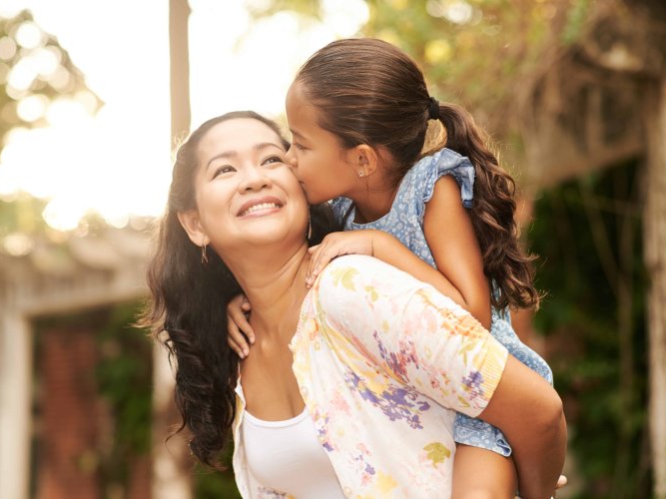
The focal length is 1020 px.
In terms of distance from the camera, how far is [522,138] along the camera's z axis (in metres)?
5.61

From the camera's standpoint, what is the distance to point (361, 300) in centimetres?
208

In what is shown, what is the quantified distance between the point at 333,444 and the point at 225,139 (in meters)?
0.88

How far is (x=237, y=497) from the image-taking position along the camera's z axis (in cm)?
957

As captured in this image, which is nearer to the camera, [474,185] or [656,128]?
[474,185]

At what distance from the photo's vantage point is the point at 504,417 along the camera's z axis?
6.76 ft

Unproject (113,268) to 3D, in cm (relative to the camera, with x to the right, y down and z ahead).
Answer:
(-190, 17, 879)

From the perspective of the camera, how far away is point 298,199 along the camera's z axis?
2536 millimetres

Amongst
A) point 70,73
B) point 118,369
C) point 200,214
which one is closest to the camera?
point 200,214

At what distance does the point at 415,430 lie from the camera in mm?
2182

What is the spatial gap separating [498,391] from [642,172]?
173 inches

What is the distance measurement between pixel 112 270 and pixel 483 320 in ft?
22.9

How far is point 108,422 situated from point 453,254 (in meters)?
9.42

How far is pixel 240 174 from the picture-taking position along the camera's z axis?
258 centimetres

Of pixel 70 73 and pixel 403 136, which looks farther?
pixel 70 73

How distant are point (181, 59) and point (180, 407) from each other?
1.76 metres

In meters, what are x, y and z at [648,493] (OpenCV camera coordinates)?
(1.89, 1.46, 6.12)

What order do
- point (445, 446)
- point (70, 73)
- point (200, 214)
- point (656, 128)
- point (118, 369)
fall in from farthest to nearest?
point (70, 73), point (118, 369), point (656, 128), point (200, 214), point (445, 446)

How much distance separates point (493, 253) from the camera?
2417 millimetres

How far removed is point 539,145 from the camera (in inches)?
225

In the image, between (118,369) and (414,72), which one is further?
(118,369)

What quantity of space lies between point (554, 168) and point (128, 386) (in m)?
6.28

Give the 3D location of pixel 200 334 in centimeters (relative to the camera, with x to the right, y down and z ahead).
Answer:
(-36, 23, 279)
